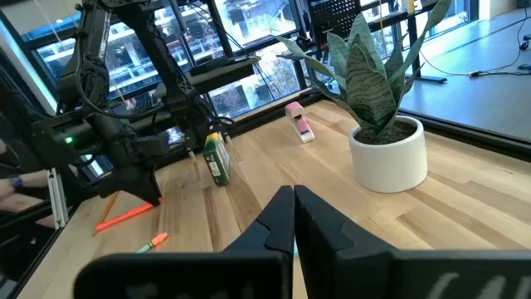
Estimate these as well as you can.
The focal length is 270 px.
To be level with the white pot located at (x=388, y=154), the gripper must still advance 21.8 cm.
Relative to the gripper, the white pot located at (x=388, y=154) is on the right.
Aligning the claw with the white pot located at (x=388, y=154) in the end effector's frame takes 13.7 cm right and 6.6 cm down.
